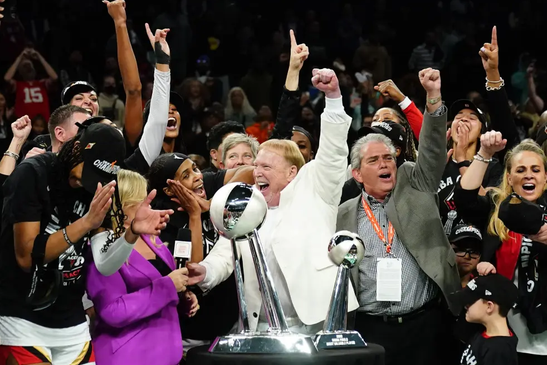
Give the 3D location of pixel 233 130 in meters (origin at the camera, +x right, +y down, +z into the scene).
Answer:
(-0.27, -0.35, 12.42)

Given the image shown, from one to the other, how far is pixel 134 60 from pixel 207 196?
0.90m

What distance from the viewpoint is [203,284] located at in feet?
27.9

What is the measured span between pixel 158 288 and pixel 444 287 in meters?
1.70

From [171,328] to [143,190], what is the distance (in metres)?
0.66

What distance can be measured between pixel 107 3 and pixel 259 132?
23.6 feet

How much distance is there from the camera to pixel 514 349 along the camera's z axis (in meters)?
9.30

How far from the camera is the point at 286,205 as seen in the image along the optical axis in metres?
8.70

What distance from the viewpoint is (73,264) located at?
26.1 ft

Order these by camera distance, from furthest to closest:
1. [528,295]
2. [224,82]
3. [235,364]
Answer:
1. [224,82]
2. [528,295]
3. [235,364]

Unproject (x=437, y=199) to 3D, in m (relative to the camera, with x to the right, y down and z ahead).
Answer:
(0.86, 0.09, 9.62)

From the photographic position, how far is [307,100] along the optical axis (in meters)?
19.7

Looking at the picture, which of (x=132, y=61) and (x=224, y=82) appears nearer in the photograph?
(x=132, y=61)

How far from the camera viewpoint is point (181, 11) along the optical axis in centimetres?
2551

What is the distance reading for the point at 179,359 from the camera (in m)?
8.48

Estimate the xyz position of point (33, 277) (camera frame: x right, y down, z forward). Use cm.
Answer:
(-101, 40, 767)

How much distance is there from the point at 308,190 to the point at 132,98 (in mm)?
2064

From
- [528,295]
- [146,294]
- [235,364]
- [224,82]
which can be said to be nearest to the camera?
[235,364]

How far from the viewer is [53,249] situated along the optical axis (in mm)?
7474

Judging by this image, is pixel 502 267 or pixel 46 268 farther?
pixel 502 267

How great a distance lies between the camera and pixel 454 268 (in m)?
9.43

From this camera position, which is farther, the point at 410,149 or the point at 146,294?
the point at 410,149

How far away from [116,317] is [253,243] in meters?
1.13
